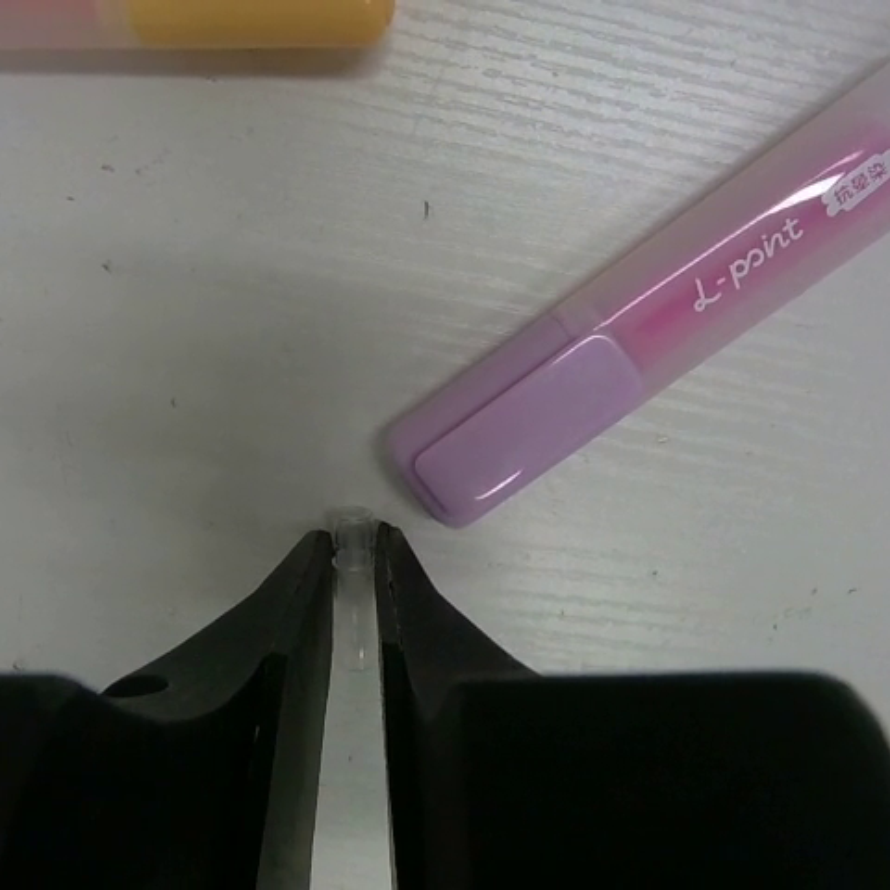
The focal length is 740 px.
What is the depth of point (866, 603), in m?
0.153
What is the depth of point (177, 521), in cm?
15.0
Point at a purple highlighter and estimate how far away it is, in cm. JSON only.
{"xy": [887, 149], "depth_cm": 11.9}
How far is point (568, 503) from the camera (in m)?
0.147
